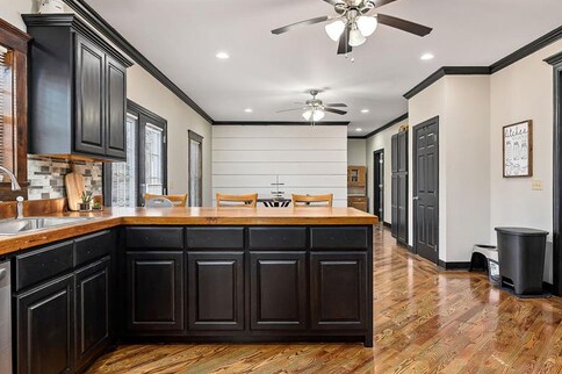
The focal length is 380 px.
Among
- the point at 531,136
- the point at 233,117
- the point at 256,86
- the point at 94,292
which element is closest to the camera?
the point at 94,292

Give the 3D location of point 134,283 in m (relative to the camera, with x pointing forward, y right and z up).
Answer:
(2.67, -1.02, -0.68)

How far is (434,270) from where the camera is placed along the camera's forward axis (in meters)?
5.15

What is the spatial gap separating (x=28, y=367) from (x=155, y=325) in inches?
39.6

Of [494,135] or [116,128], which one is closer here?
[116,128]

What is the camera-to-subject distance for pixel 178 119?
254 inches

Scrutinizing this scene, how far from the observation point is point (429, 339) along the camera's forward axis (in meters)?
2.78

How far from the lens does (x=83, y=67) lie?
9.06 ft

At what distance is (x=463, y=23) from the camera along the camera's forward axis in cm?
373

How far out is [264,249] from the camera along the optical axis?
105 inches

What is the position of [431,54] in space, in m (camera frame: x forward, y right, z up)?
(4.59, 1.80, 1.59)

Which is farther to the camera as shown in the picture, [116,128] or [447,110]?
[447,110]

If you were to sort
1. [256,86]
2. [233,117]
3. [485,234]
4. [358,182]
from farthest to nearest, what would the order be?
[358,182], [233,117], [256,86], [485,234]

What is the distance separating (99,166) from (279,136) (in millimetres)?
5977

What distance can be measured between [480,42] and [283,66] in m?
2.34

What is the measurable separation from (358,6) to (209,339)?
2.66 meters

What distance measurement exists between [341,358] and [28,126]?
2.64 metres

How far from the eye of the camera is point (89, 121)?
2.88 m

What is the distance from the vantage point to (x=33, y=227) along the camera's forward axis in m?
2.44

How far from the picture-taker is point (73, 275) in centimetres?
211

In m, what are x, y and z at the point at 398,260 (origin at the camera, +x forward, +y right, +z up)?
(5.81, 1.81, -1.13)

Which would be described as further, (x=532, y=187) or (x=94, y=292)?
(x=532, y=187)

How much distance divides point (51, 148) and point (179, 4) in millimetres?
1641
